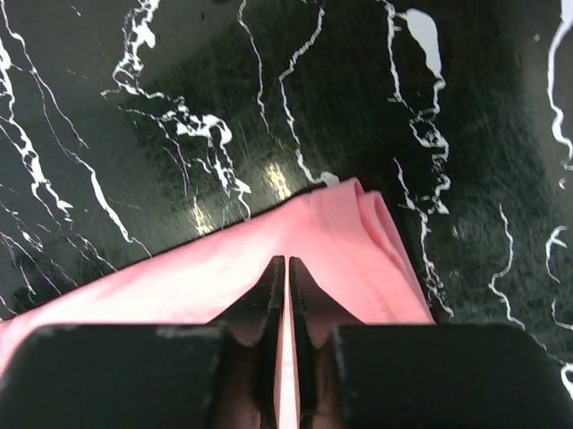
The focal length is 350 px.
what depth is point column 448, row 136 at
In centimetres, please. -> About 14.5 cm from the camera.
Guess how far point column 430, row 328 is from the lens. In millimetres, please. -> Point column 430, row 328 sits about 34 mm away.
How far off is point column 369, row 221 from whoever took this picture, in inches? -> 6.3 in from the camera.
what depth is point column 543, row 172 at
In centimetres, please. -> 13.9 cm or so.
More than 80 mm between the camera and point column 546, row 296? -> Yes.
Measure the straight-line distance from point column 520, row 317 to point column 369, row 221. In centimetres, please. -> Close to 9.0 cm.
